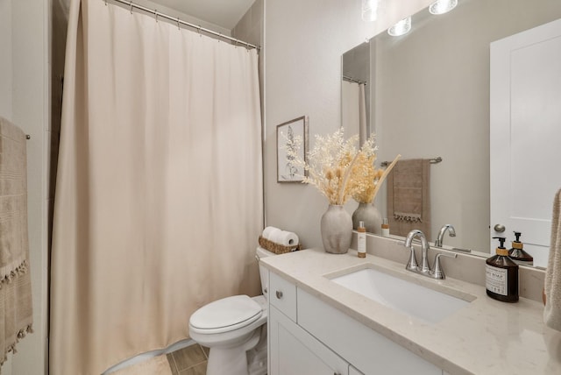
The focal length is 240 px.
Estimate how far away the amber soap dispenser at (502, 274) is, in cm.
71.7
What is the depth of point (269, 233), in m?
1.671
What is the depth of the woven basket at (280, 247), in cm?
158.4
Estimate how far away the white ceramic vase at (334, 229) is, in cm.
120.8
